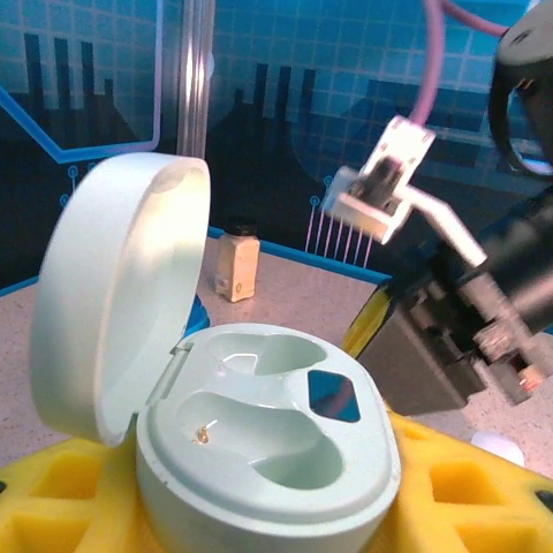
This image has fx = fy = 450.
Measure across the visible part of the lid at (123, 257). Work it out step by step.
Real size ≈ 4.0 cm
Endpoints: (79, 436), (150, 153)
Apparent size = √((150 − 79)² + (436 − 153)²) = 292 px
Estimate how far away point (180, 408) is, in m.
0.067
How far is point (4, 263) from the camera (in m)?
0.579
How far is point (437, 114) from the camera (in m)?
0.662
